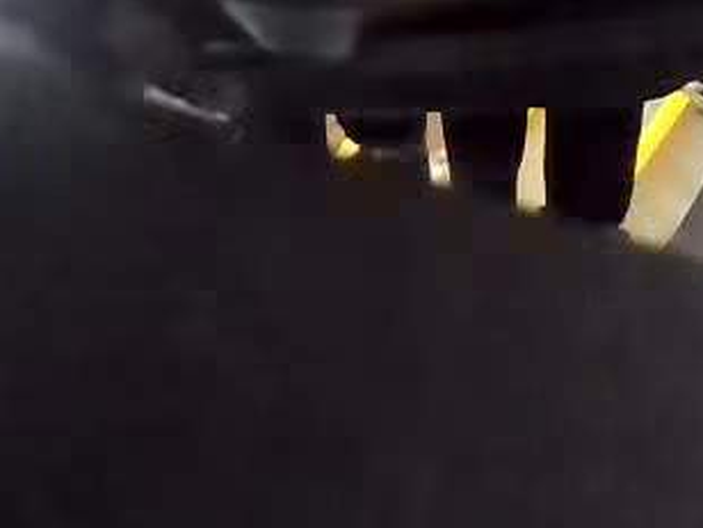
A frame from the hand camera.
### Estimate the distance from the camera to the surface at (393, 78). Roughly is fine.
0.07 metres.

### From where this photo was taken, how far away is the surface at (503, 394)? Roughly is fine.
0.06 metres.

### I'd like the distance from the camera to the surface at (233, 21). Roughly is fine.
Somewhere near 0.06 metres.

